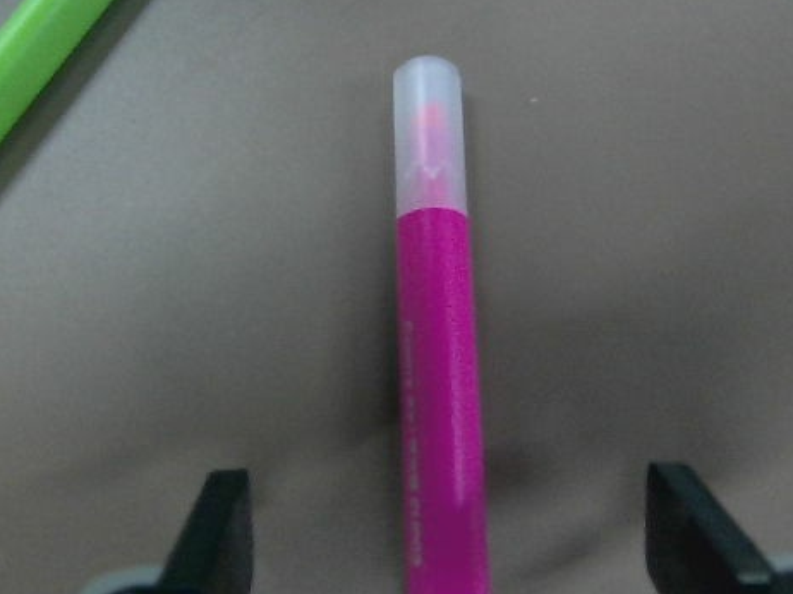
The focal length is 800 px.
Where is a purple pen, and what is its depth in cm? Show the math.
Location: (438, 356)
Edges: (400, 342), (473, 339)
Span in pixels = sqrt((473 - 400)**2 + (342 - 339)**2) = 73 px
True span ~ 1.5 cm
Depth = focal length * true span / span in pixels = 800 * 1.5 / 73 = 16.4 cm
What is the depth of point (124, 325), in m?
0.18
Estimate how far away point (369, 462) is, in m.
0.17
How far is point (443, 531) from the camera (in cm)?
15.0
